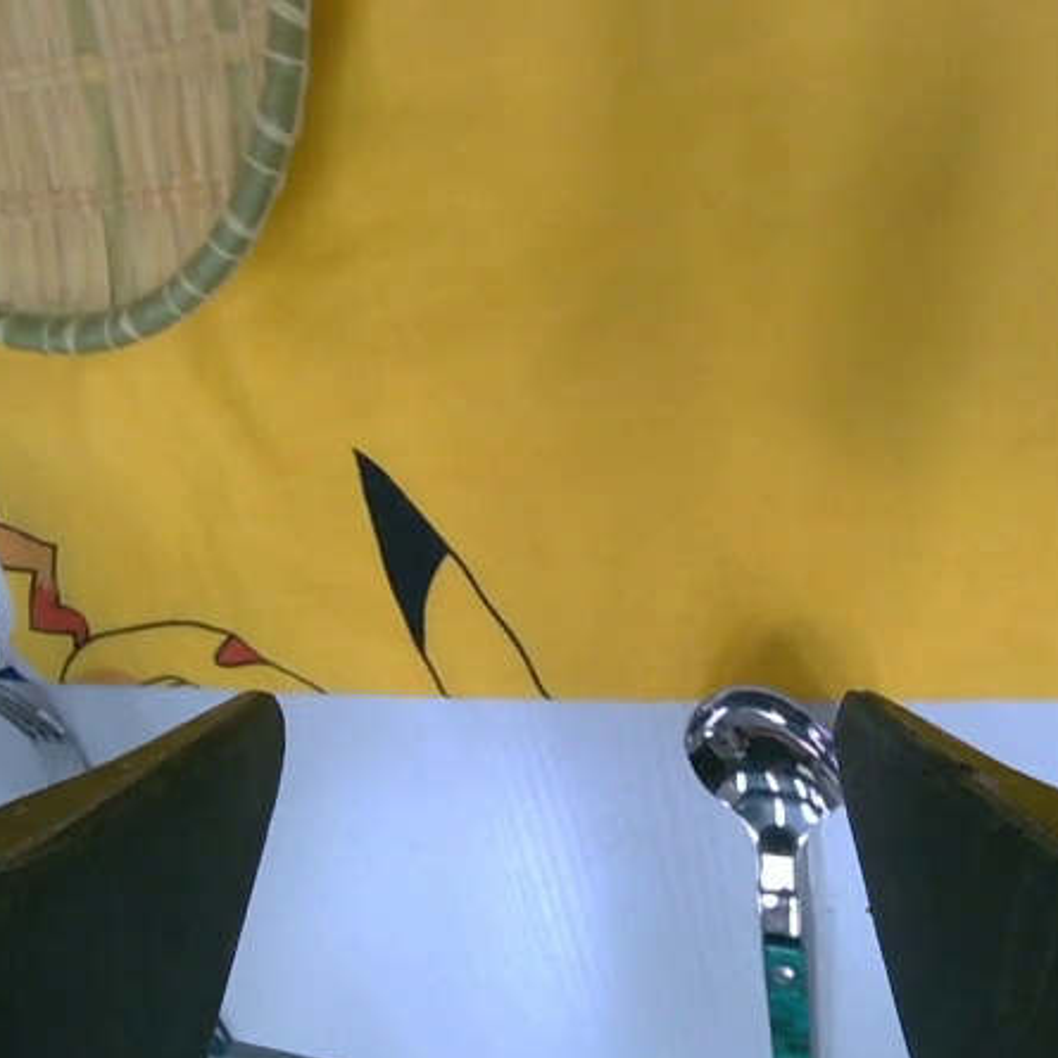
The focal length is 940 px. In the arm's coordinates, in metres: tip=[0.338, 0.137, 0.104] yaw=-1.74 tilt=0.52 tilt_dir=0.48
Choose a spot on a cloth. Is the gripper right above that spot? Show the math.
Cloth: at (771, 357)
Going straight down, the gripper lands at: (679, 508)
Offset right in the picture ≈ 0.019 m
Offset up in the picture ≈ 0.039 m
Picture right, in the arm's axes = (cos(yaw), sin(yaw)) = (cos(-1.74), sin(-1.74)) = (-0.168, -0.986)
Picture up, in the arm's axes = (-sin(yaw), cos(yaw)) = (0.986, -0.168)
Move = offset right * picture right + offset up * picture up = 0.019 * (-0.168, -0.986) + 0.039 * (0.986, -0.168) = (0.035, -0.025) m
Target = tip + move = (0.338, 0.137) + (0.035, -0.025) = (0.373, 0.112) m
Length of the move = sqrt(0.035^2 + (-0.025)^2) = 0.043 m
Lined up (within 0.02 m)? 0.043 >= 0.02, so no
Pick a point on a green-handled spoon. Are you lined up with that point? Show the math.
Green-handled spoon: at (766, 785)
Going straight down, the gripper lands at: (679, 508)
Offset right in the picture ≈ 0.031 m
Offset up in the picture ≈ -0.066 m
Picture right, in the arm's axes = (cos(yaw), sin(yaw)) = (cos(-1.74), sin(-1.74)) = (-0.168, -0.986)
Picture up, in the arm's axes = (-sin(yaw), cos(yaw)) = (0.986, -0.168)
Move = offset right * picture right + offset up * picture up = 0.031 * (-0.168, -0.986) + (-0.066) * (0.986, -0.168) = (-0.070, -0.019) m
Target = tip + move = (0.338, 0.137) + (-0.070, -0.019) = (0.268, 0.118) m
Length of the move = sqrt((-0.070)^2 + (-0.019)^2) = 0.073 m
Lined up (within 0.02 m)? 0.073 >= 0.02, so no
